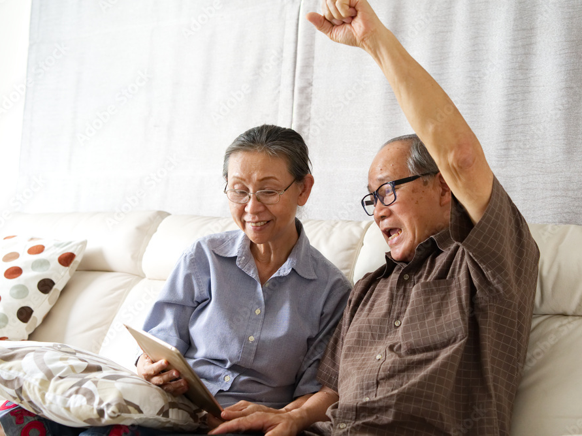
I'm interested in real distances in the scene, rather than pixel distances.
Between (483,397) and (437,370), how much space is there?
121 millimetres

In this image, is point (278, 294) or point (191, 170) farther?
point (191, 170)

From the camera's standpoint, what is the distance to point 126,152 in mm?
2846

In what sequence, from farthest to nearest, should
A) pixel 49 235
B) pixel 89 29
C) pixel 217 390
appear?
pixel 89 29 > pixel 49 235 > pixel 217 390

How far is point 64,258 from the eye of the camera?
2166 millimetres

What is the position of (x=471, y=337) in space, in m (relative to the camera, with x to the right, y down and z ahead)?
(0.39, 0.26, 1.17)

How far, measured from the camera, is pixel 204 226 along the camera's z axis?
81.6 inches

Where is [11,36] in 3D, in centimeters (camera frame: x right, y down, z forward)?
(-169, -110, 325)

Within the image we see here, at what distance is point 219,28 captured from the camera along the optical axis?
260 cm

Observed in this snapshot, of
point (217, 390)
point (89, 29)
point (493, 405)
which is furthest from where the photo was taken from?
point (89, 29)

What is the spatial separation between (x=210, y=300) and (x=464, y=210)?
30.3 inches

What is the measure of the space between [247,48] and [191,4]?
18.2 inches

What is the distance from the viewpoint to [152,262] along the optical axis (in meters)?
2.11

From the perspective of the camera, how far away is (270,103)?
2.42m

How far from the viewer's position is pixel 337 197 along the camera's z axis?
2209 mm

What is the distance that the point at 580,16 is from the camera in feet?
5.85

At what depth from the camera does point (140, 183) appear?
2.77m

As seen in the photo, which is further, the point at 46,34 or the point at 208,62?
the point at 46,34

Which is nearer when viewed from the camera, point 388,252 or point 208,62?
point 388,252

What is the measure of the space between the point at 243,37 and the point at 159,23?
57cm

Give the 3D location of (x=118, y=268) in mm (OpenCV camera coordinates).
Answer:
(-717, 210, 2236)

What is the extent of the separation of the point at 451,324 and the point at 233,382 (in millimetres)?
606

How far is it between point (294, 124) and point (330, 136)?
0.18 m
